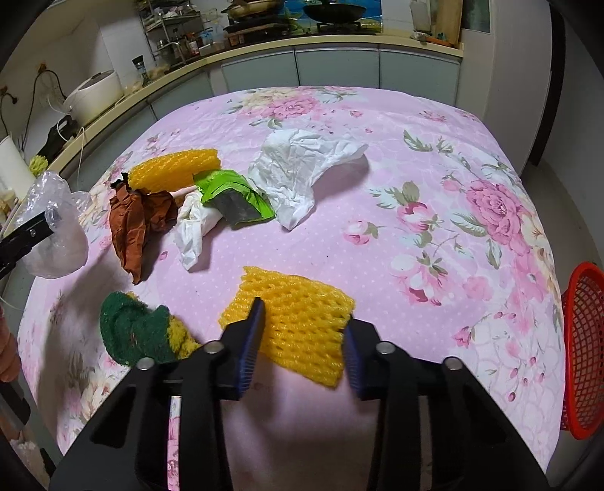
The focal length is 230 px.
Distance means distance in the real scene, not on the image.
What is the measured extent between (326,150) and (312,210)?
4.6 cm

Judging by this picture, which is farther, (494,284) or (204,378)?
(494,284)

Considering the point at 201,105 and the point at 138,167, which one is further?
the point at 201,105

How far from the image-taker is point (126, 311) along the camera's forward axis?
0.345 feet

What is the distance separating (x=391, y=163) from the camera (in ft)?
0.631

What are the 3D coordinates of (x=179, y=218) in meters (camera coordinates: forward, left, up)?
(0.165, 0.095, 0.024)

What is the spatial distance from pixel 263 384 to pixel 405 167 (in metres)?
0.201

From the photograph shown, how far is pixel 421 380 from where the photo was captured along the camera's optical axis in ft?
0.204

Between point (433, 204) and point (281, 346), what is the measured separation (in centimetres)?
14.7

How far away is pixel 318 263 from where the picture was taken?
14.4cm

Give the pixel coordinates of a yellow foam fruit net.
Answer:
(298, 340)

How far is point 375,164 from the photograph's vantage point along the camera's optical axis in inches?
7.62

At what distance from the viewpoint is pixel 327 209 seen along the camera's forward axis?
0.169m

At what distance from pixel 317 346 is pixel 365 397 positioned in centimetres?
4.3

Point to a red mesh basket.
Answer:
(585, 351)

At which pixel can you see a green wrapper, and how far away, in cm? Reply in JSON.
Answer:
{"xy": [234, 196], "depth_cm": 15.6}

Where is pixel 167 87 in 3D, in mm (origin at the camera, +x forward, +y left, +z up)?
(623, 505, 613)

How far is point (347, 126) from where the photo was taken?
24.3 centimetres

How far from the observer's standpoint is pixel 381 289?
0.127m

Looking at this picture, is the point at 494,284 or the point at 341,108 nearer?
the point at 494,284
